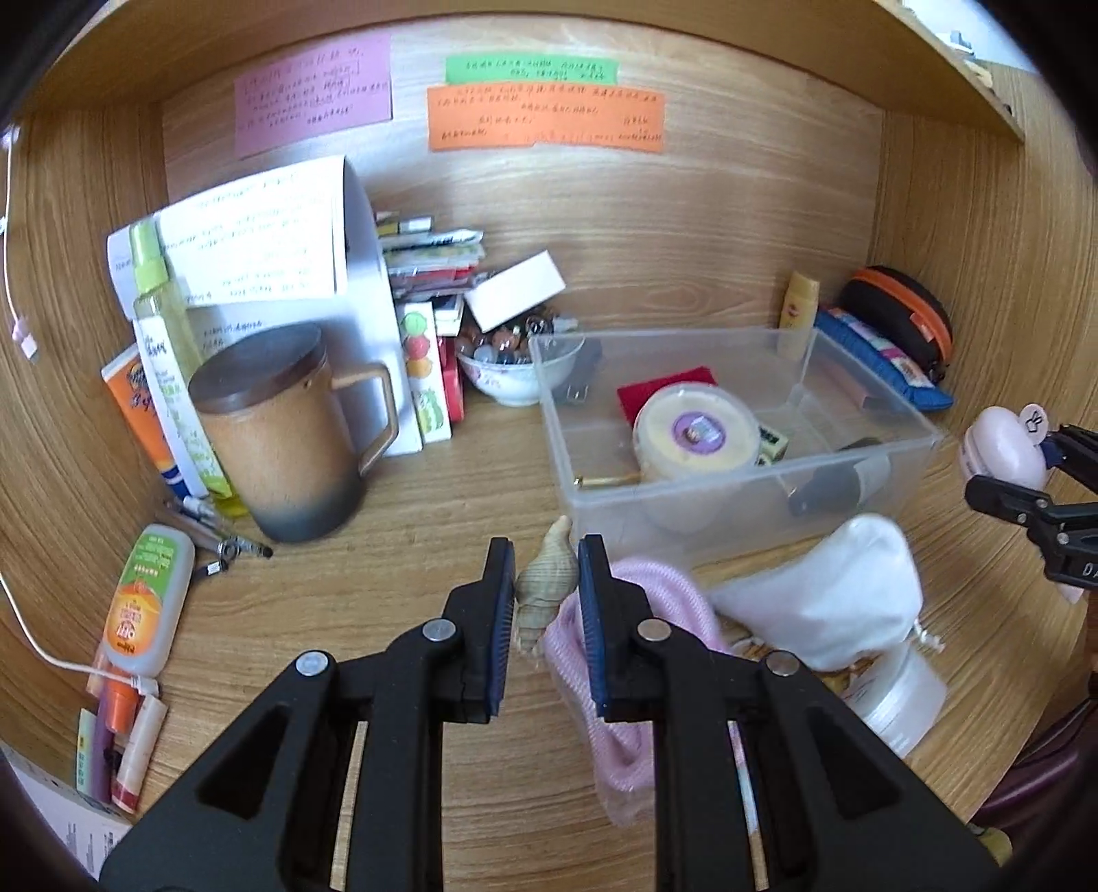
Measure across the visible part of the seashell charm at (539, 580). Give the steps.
Actual size ~ 1.4 cm
Opposite edges: (523, 571), (565, 597)
Apparent size = sqrt((565 - 523)**2 + (597 - 571)**2) = 49 px
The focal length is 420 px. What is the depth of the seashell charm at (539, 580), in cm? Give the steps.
Depth = focal length * actual size / apparent size = 420 * 1.4 / 49 = 12.0 cm
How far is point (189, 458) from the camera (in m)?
0.236
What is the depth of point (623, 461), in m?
0.296
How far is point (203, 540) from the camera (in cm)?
21.2
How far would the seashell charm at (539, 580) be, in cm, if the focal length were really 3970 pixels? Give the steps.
Depth = focal length * actual size / apparent size = 3970 * 1.4 / 49 = 113.4 cm
